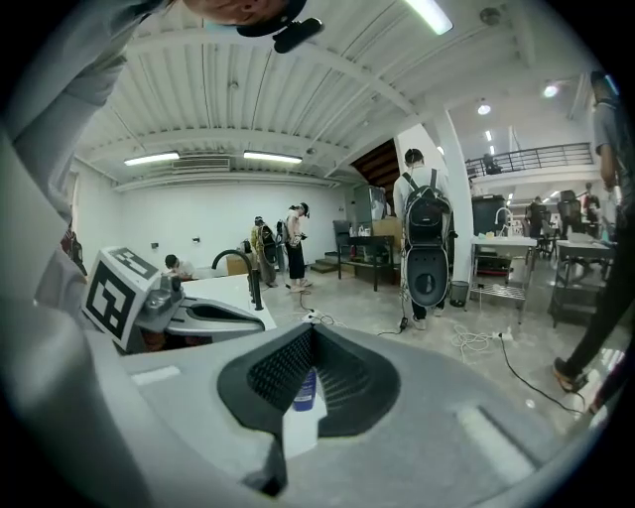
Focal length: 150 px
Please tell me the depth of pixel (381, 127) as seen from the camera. Around 203.0 cm.
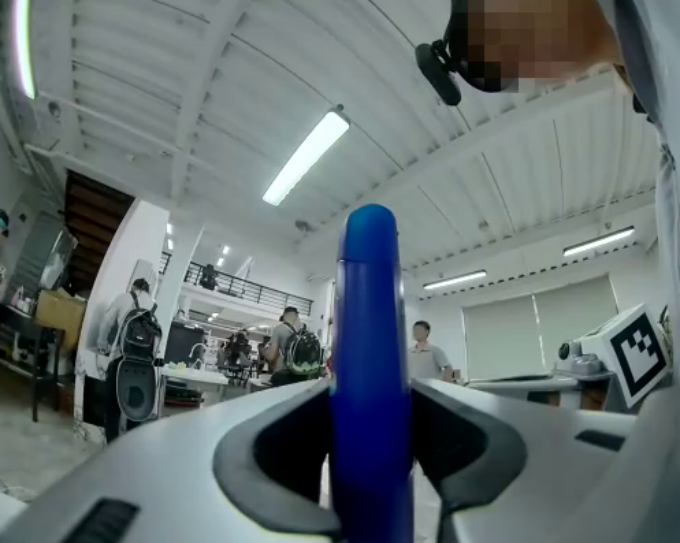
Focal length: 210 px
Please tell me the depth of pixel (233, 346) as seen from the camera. Around 439.5 cm.
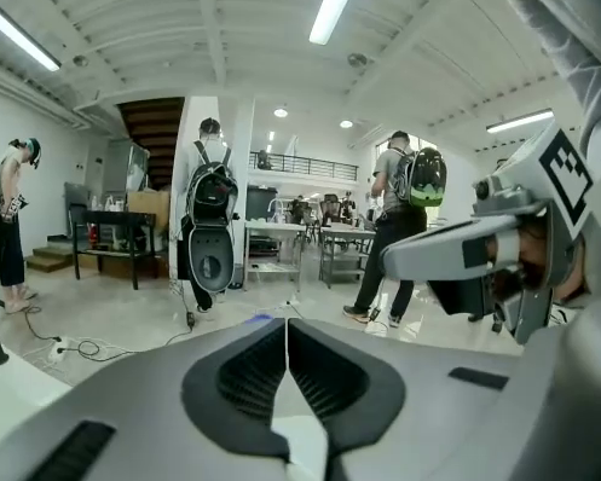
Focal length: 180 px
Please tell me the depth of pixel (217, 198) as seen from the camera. Around 119.5 cm.
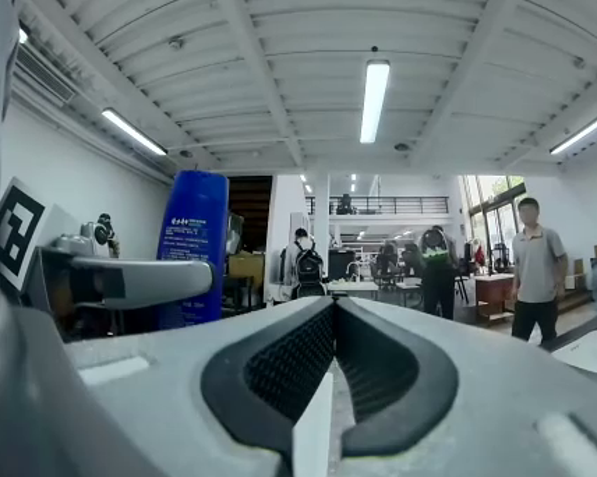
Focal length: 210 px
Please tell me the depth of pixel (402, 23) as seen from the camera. Around 94.1 cm.
